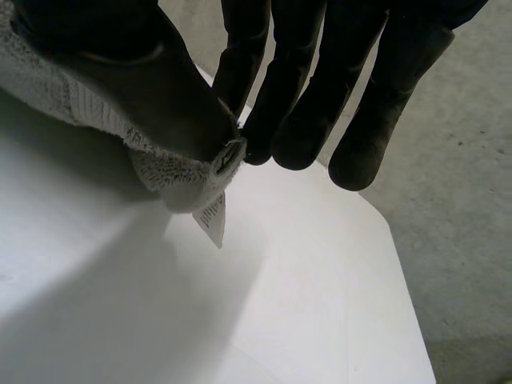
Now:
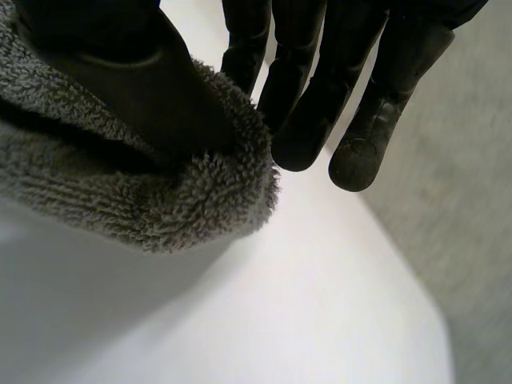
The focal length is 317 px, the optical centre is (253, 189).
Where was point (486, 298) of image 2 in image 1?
[409, 184]
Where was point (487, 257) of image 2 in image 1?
[400, 149]
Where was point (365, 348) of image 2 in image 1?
[305, 241]
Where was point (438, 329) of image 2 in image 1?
[379, 223]
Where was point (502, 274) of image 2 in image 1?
[415, 160]
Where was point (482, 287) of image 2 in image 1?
[404, 177]
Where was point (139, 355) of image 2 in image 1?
[61, 261]
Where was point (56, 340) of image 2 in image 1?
out of view
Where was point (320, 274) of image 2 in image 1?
[248, 191]
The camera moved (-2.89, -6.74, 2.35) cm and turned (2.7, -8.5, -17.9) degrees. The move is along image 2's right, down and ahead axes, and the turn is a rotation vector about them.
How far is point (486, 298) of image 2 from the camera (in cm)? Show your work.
Match in image 1: (409, 184)
Lens distortion: small
Corrected for the turn = (409, 184) rotated by (-2.7, 8.5, 17.9) degrees = (463, 259)
Disparity in y = 259 − 298 = -39 px
Pixels from centre = 259 − 189 = 70 px
Depth = (focal length × move down − pixels from centre × move ahead) ÷ disparity = (317 × (-6.74) − 70 × 2.35) ÷ (-39) = (-2136.58 − 164.5) ÷ (-39) = -2301.08 ÷ (-39) = 59.0 cm
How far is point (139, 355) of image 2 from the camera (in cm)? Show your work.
Match in image 1: (61, 261)
Lens distortion: small
Corrected for the turn = (61, 261) rotated by (-2.7, 8.5, 17.9) degrees = (105, 219)
Disparity in y = 219 − 355 = -136 px
Pixels from centre = 219 − 189 = 30 px
Depth = (focal length × move down − pixels from centre × move ahead) ÷ disparity = (317 × (-6.74) − 30 × 2.35) ÷ (-136) = (-2136.58 − 70.5) ÷ (-136) = -2207.08 ÷ (-136) = 16.2 cm
